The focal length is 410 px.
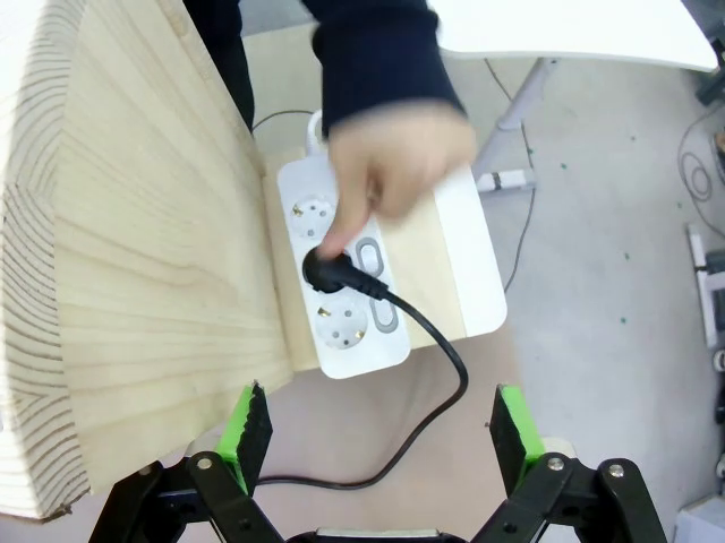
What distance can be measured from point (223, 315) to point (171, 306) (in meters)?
0.05

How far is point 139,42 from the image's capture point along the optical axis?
0.12m

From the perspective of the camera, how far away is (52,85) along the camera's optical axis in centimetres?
6.9

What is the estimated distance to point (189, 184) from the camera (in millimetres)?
166

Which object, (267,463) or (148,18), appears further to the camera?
(267,463)

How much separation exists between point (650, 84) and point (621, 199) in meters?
0.74

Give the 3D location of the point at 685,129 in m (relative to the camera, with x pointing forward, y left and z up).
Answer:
(1.446, -1.514, 0.719)

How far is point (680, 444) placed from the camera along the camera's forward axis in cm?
122.6

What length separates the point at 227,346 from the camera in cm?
18.0

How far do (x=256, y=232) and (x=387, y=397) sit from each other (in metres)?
0.20

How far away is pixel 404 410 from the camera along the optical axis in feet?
1.22

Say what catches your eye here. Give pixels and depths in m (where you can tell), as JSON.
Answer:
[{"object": "white table", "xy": [590, 28], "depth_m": 0.465}, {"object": "cable", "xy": [461, 372]}]

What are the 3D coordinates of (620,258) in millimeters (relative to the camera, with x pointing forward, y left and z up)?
(1329, -934, 81)

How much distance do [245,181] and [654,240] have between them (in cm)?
161.9

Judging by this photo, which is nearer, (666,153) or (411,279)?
(411,279)

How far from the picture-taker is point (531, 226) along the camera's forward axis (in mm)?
1343

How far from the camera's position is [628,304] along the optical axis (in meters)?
1.30

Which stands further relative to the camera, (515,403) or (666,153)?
(666,153)
